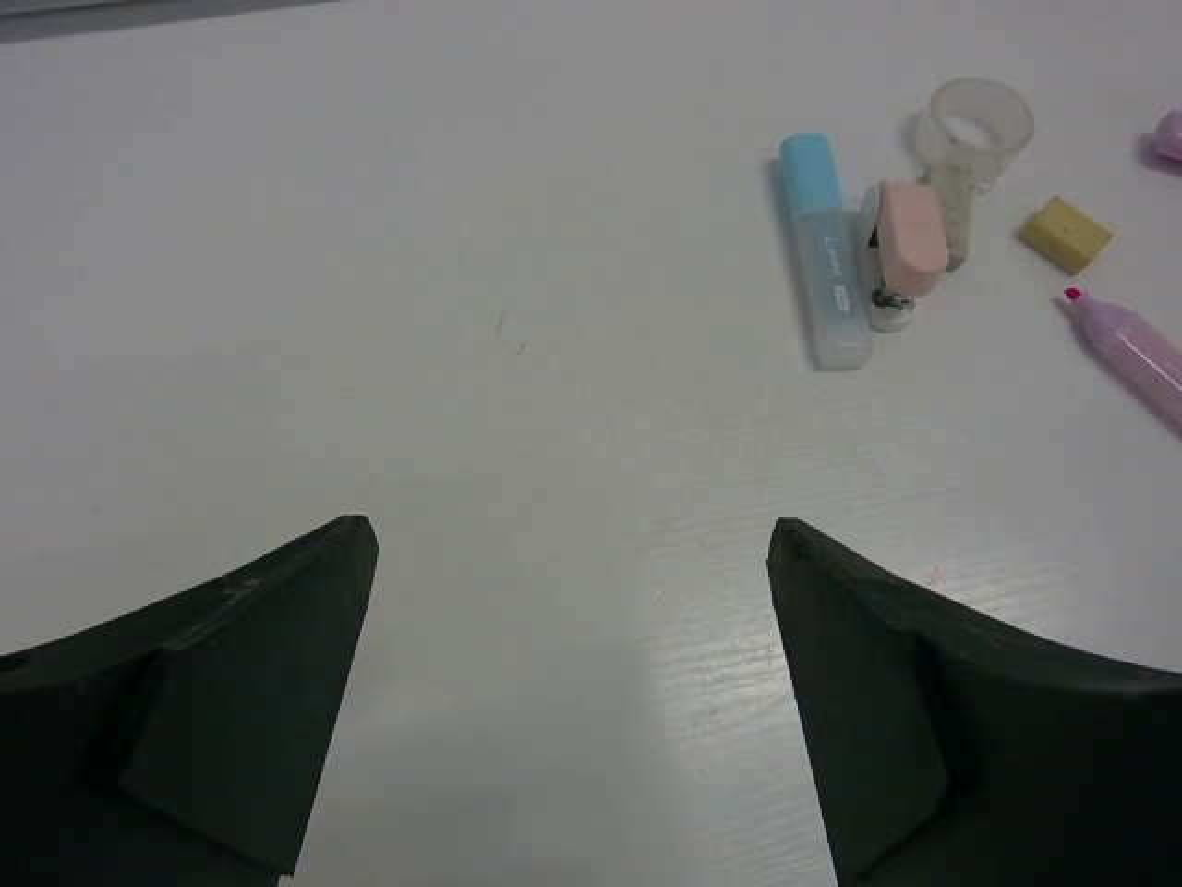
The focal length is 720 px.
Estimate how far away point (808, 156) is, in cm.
33.1
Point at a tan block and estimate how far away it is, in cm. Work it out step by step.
Position in the image: (1066, 233)
Opposite edges: (1033, 213), (1096, 258)
Size in pixels = √((1096 − 1033)² + (258 − 213)²) = 77 px
Actual size ≈ 3.4 cm
Distance = focal length × actual size / size in pixels = 720 × 3.4 / 77 = 31.8 cm
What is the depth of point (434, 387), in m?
0.302
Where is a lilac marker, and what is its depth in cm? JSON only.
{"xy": [1131, 353], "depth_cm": 30.8}
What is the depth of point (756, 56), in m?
0.376
